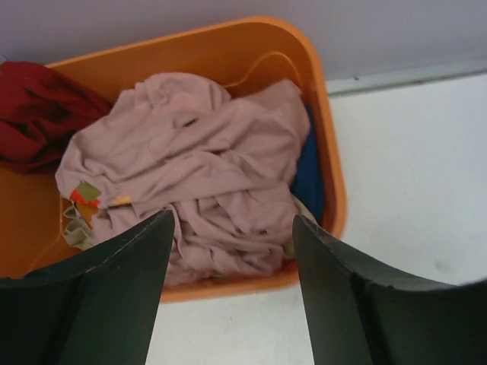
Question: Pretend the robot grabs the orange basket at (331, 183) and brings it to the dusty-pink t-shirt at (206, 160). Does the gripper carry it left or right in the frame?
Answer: left

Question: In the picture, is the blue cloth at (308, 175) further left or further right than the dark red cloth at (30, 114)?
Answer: right

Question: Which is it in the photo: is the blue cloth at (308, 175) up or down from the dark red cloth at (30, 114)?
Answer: down

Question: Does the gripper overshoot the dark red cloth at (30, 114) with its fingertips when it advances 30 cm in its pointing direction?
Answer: Yes.

